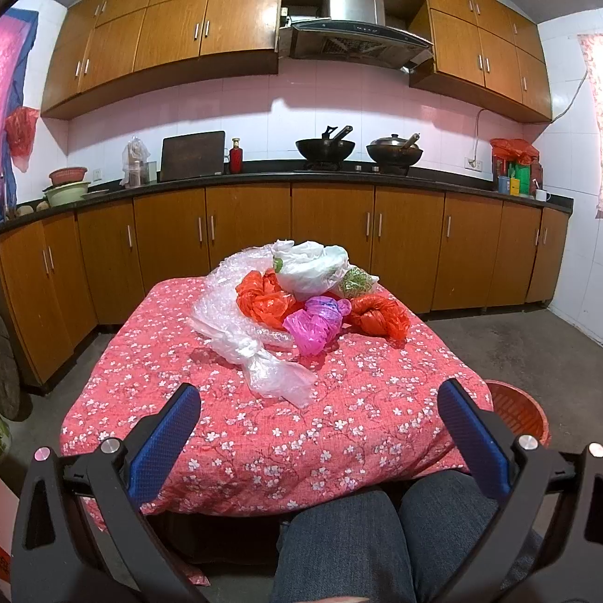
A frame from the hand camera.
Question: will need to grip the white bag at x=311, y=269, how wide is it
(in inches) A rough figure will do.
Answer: 4

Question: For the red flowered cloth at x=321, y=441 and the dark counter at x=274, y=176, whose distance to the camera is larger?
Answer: dark counter

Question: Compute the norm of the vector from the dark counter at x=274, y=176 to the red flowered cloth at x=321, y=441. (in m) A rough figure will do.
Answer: 1.10

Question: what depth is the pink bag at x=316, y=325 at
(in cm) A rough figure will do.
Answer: 36

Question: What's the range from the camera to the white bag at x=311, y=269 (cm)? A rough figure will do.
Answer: 40

